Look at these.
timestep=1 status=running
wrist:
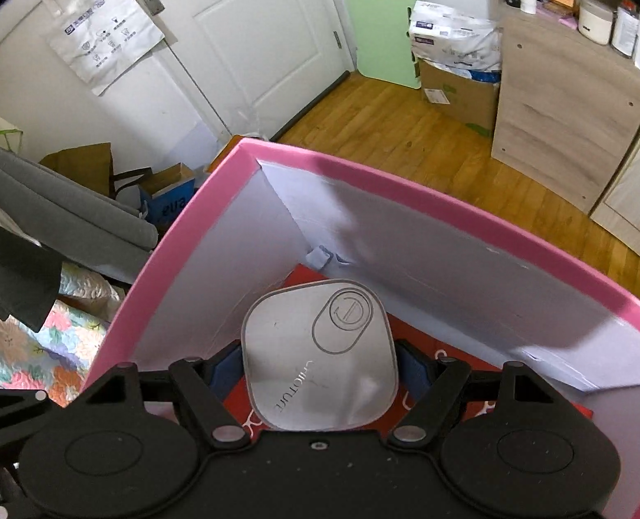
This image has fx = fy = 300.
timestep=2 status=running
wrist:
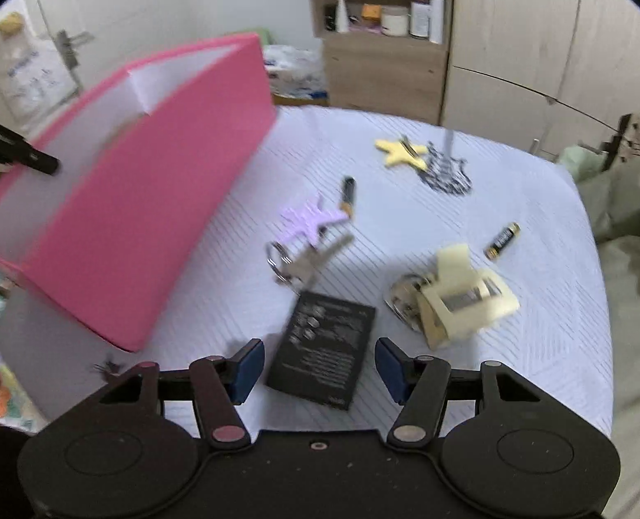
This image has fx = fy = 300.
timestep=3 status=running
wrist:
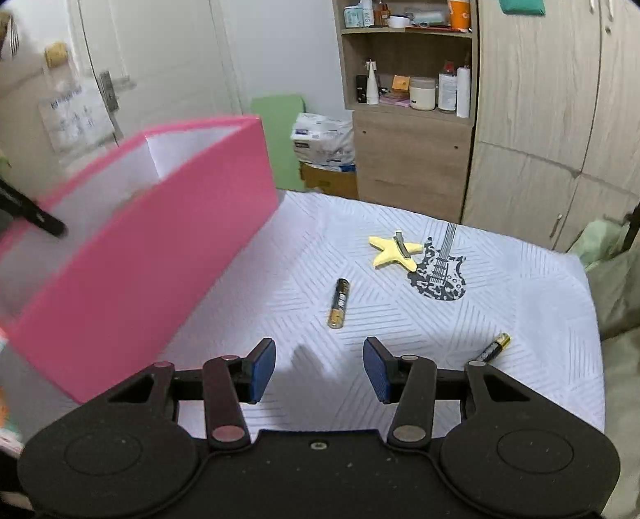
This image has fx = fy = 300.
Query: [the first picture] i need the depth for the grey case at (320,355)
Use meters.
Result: 0.118
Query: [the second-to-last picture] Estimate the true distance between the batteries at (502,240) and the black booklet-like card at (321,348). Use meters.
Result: 0.152
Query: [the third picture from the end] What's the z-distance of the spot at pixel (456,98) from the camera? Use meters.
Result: 1.008
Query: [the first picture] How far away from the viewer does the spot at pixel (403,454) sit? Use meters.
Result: 0.049
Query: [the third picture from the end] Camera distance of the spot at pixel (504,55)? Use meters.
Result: 0.621
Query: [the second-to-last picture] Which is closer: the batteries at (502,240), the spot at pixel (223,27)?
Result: batteries at (502,240)
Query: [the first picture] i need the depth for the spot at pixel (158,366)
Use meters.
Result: 0.112
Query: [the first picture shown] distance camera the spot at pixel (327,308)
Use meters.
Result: 0.127
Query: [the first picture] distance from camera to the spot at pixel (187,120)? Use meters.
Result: 0.961
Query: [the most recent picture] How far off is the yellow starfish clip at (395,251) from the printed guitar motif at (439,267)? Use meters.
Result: 0.042
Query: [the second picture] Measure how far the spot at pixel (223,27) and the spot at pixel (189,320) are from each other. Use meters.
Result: 1.782
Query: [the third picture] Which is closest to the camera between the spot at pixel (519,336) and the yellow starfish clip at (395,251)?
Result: spot at pixel (519,336)
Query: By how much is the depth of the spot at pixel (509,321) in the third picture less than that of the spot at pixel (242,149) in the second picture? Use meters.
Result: 0.058
